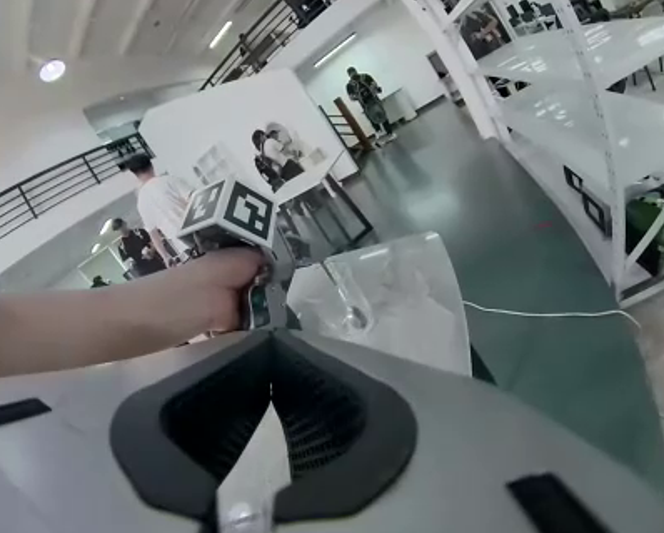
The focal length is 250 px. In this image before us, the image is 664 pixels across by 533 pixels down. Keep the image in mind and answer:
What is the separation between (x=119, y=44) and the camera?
336.8cm

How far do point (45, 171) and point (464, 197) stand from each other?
658.9 cm

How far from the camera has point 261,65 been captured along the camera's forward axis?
4.22 meters

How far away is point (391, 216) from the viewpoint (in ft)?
7.42

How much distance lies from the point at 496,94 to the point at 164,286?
300.2 cm

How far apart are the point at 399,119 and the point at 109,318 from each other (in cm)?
624.9

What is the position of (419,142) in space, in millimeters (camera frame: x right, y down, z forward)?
(1349, -1725, 3420)

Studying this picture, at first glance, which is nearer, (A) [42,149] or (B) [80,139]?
(A) [42,149]

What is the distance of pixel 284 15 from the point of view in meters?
3.66

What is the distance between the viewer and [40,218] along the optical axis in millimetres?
2704

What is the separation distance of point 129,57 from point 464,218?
28.013ft

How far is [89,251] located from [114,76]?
4781mm

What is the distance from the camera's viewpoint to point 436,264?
407mm

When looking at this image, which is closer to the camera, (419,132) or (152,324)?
(152,324)

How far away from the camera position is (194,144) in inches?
159.45

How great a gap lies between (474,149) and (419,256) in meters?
2.51

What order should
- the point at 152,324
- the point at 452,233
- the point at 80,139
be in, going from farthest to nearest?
the point at 80,139
the point at 452,233
the point at 152,324

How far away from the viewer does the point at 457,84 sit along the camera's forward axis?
2.02 meters

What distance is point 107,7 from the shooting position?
2.17m

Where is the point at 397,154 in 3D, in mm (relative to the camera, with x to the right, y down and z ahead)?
(1033, -1602, 3544)

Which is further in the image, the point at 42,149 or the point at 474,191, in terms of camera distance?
the point at 42,149

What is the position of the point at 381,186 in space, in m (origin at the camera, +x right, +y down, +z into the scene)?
(0.608, -0.925, 2.939)

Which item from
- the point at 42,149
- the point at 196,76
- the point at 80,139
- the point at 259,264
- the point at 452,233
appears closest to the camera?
the point at 259,264
